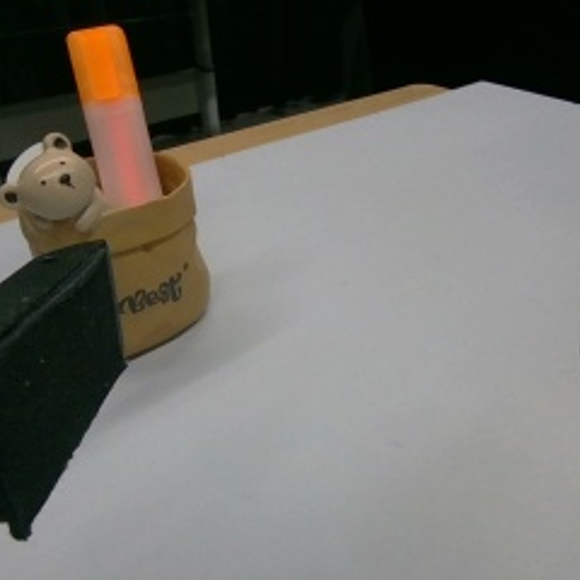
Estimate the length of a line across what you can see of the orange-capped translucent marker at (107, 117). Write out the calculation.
Actual size ≈ 2.4 cm
Edge pixels: (88, 122), (140, 110)
Size in pixels = √((140 - 88)² + (122 - 110)²) = 53 px
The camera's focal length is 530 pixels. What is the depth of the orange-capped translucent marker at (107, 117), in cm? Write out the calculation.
Distance from the camera = focal length · actual size / size in pixels = 530 · 2.4 / 53 = 24.0 cm
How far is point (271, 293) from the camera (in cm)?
30.2
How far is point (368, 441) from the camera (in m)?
0.216
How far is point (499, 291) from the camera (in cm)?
30.2
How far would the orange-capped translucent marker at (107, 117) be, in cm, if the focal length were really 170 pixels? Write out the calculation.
Distance from the camera = focal length · actual size / size in pixels = 170 · 2.4 / 53 = 7.7 cm
